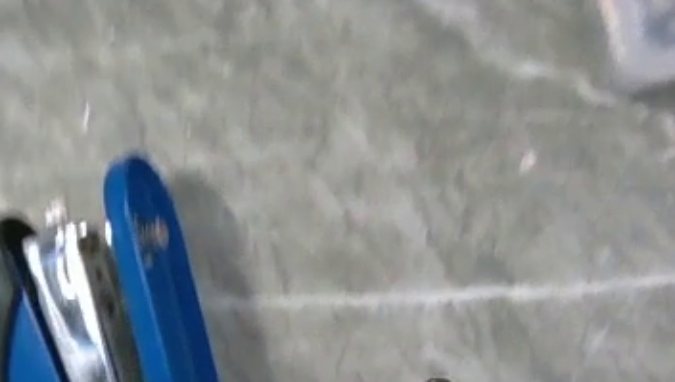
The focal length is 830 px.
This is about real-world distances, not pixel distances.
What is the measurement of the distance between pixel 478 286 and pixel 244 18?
9.9cm

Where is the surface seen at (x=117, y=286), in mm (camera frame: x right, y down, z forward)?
(-57, 25, 211)

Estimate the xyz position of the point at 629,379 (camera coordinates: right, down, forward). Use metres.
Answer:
(0.073, 0.048, 0.219)

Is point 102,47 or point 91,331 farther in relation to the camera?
point 102,47

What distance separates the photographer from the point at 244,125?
0.236m

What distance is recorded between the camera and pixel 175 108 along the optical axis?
23.8cm

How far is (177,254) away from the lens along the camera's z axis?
22.1 centimetres

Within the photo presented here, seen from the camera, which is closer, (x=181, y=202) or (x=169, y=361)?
(x=169, y=361)

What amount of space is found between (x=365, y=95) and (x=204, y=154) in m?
0.047

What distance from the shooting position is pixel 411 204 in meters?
0.230

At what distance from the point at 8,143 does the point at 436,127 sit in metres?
0.123

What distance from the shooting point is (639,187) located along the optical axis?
0.227 meters

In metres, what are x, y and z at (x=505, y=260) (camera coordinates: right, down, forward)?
(0.043, 0.019, 0.226)

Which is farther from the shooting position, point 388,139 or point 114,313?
point 388,139

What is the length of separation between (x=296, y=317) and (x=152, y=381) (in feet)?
0.155

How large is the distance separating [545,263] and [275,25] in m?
0.098

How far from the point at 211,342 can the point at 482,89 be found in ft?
0.327

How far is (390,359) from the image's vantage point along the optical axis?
0.224m

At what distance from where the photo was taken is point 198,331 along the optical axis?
0.217 metres

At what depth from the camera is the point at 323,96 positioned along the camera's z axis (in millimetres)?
236

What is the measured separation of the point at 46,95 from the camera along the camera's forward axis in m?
0.242
